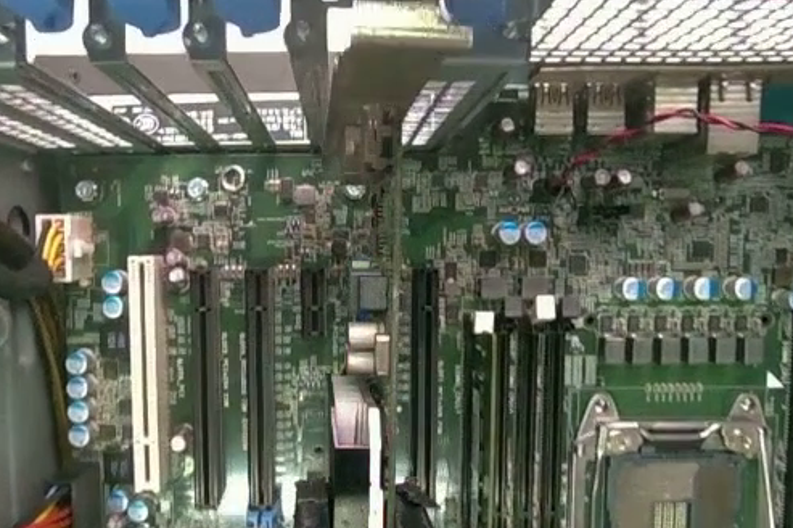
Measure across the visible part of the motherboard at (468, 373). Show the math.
True size ≈ 27.3 cm
Edges: (67, 362), (791, 382)
Apparent size = √((791 - 67)² + (382 - 362)²) = 724 px
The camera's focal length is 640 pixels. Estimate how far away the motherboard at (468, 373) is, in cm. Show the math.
Distance = focal length · true size / apparent size = 640 · 27.3 / 724 = 24.1 cm
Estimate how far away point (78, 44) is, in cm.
12.8
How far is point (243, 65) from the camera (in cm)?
13.6
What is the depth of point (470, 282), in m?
0.238
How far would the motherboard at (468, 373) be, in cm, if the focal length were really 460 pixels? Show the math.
Distance = focal length · true size / apparent size = 460 · 27.3 / 724 = 17.3 cm
